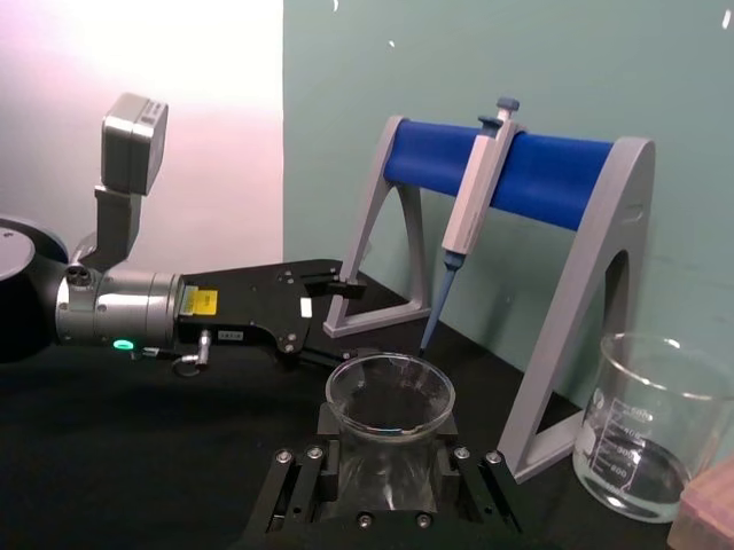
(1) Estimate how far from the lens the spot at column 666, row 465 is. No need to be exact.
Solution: 12 in
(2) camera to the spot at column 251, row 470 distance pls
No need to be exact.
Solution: 14 in
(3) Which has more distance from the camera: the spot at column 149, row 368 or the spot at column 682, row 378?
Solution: the spot at column 149, row 368
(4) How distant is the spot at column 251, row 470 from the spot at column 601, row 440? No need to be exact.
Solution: 11 in
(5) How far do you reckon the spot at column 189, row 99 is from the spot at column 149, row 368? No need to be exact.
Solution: 25 in
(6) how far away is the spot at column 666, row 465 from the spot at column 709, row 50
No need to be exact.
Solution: 12 in
